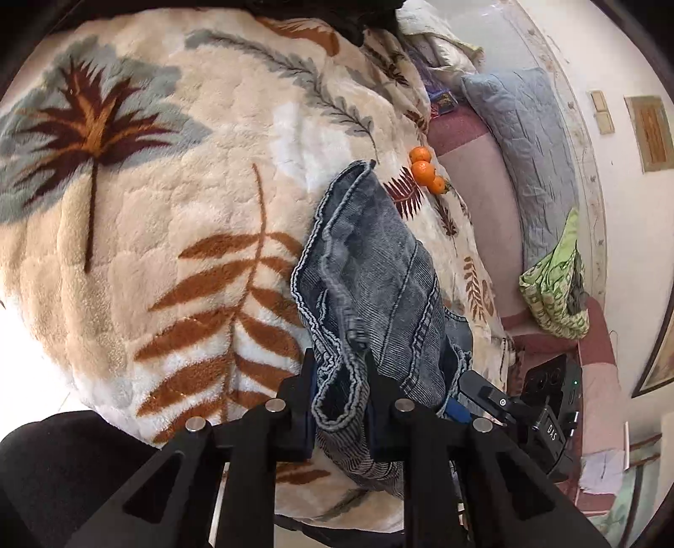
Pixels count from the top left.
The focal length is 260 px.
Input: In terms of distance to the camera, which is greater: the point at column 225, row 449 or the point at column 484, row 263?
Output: point at column 484, row 263
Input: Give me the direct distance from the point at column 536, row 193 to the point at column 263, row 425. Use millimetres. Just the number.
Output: 794
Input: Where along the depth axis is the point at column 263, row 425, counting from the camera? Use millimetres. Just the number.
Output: 67
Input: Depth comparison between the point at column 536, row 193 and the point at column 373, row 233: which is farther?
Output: point at column 536, row 193
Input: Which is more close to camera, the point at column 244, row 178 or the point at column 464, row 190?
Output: point at column 244, row 178
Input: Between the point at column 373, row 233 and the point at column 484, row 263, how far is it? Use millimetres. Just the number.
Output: 719
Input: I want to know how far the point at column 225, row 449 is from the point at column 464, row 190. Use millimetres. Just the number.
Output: 741
